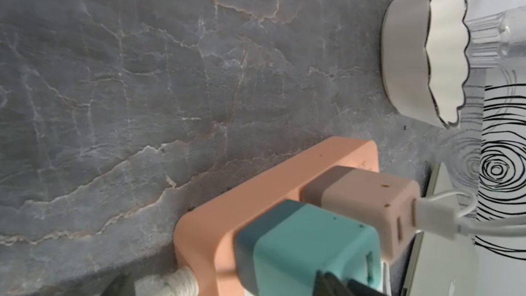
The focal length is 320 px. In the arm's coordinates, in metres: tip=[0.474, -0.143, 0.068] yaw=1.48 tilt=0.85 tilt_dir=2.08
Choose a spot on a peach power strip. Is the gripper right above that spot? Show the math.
Peach power strip: at (204, 253)
Where the gripper would land: (130, 229)
Error right in the picture: about 0.021 m
Error up in the picture: about -0.009 m
Picture right, in the arm's axes = (cos(yaw), sin(yaw)) = (cos(1.48), sin(1.48)) = (0.091, 0.996)
Picture up, in the arm's axes = (-sin(yaw), cos(yaw)) = (-0.996, 0.091)
Move = error right * picture right + error up * picture up = 0.021 * (0.091, 0.996) + (-0.009) * (-0.996, 0.091) = (0.011, 0.020) m
New position = tip + move = (0.474, -0.143) + (0.011, 0.020) = (0.485, -0.123) m
Distance to move = sqrt(0.011^2 + 0.020^2) = 0.023 m
Lined up (within 0.02 m)? 0.023 >= 0.02, so no
